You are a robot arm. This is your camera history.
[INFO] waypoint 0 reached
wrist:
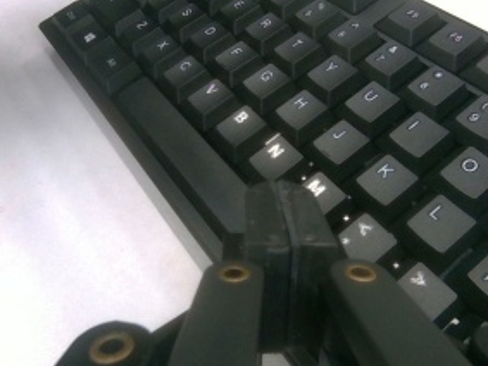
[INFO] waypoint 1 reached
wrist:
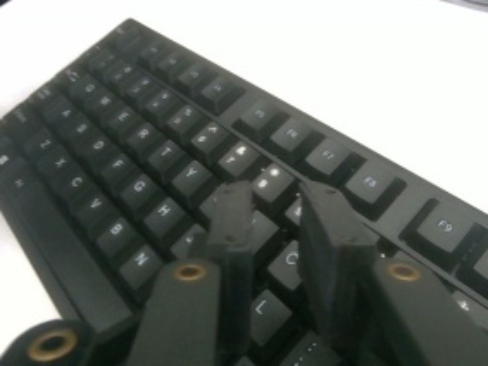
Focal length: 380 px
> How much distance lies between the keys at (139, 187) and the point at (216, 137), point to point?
The distance is about 4.0 cm.
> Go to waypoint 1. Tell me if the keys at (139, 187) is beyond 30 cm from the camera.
No.
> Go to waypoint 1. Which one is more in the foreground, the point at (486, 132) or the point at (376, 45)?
Going with the point at (486, 132).
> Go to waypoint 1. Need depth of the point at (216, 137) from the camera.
Around 16.3 cm.
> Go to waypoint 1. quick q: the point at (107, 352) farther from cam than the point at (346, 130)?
No.
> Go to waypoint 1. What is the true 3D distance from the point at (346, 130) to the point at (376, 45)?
Close to 6.1 cm.
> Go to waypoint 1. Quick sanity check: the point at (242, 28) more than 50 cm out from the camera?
No.
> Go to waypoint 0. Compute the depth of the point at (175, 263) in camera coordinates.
13.0 cm or so.
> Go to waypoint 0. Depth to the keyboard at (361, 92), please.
Roughly 12.8 cm.
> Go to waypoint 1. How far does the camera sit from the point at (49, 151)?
Roughly 18.9 cm from the viewpoint.
